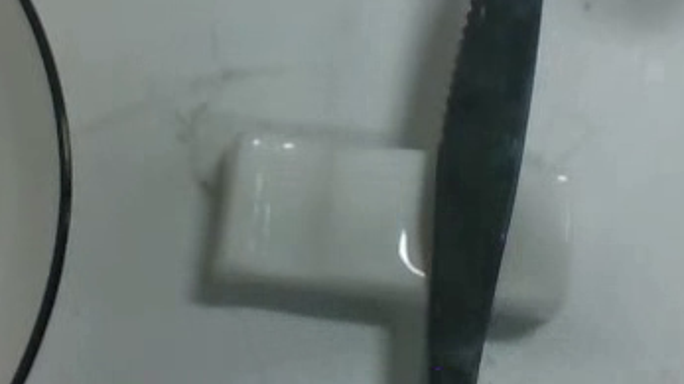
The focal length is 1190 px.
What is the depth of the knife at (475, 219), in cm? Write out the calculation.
True size ~ 1.8 cm
Edge pixels: (428, 211), (510, 225)
Size in the image = sqrt((510 - 428)**2 + (225 - 211)**2) = 83 px
Distance from the camera = focal length * true size / size in the image = 1190 * 1.8 / 83 = 25.8 cm
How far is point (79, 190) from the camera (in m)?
0.275
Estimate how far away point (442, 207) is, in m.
0.257
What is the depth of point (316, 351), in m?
0.266
